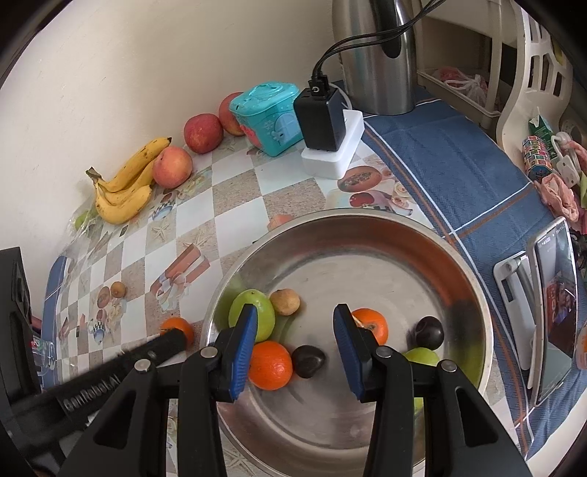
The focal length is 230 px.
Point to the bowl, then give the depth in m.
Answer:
(367, 224), 0.184 m

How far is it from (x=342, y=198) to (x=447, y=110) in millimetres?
281

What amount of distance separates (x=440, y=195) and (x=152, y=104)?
504 mm

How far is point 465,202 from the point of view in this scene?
18.9 cm

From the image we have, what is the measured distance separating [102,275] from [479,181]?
608mm

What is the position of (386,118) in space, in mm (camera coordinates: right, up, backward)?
(144, 205, -278)

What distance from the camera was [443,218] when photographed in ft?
0.625

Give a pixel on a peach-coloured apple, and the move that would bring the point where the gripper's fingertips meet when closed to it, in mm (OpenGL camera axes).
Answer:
(172, 167), offset (-188, 169, -168)

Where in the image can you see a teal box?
(269, 117)

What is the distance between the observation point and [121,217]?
331mm

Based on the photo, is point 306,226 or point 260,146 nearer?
point 306,226

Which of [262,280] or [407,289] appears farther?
[262,280]

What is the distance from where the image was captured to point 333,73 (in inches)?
14.07

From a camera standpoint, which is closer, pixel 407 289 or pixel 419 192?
pixel 407 289

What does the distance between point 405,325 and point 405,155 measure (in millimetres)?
202

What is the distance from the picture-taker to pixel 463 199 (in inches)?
7.53

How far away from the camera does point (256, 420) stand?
0.496 ft

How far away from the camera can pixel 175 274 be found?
0.254 metres

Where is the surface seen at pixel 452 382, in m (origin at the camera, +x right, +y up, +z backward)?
(0.054, -0.044, -0.052)

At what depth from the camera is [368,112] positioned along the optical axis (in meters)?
0.293
